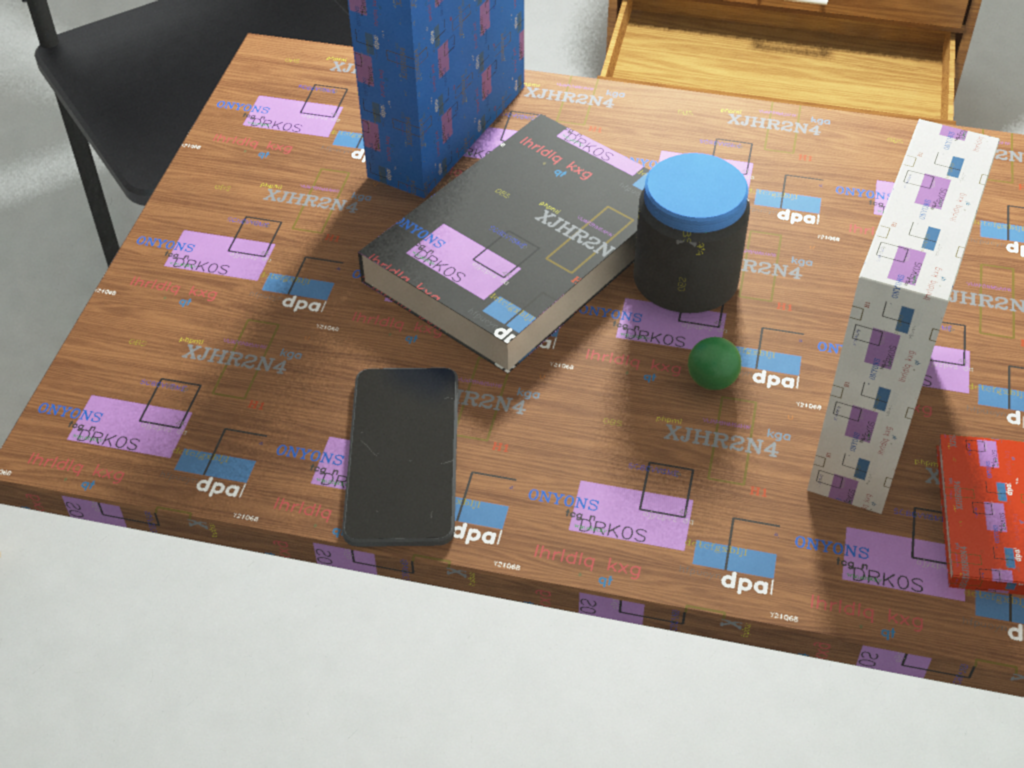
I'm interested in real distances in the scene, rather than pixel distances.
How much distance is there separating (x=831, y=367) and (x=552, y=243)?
0.237 meters

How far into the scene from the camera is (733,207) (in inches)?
41.19

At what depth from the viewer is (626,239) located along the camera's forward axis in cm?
112.2

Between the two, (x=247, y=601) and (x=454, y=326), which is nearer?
(x=454, y=326)

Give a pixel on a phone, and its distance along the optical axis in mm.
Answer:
[402, 458], 1011 mm

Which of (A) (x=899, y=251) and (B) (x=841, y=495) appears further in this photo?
(B) (x=841, y=495)

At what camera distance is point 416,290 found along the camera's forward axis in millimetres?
1095

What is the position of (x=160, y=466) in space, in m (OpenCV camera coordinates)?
(-0.253, 0.059, 1.018)

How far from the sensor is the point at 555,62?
2816 mm

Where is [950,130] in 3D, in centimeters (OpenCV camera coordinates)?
(28.8, -16.7, 93.1)

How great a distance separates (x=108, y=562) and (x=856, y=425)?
138.4 centimetres

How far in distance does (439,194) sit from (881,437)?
1.393 ft

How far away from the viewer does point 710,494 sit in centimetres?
99.8

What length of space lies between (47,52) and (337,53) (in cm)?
90.9

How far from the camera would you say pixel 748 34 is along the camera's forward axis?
2.508m

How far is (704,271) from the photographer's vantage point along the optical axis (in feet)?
3.523

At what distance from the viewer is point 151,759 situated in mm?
1830

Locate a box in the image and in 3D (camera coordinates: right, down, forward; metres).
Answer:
[899,312], at (0.232, -0.043, 0.848)

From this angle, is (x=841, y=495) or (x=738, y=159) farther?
(x=738, y=159)
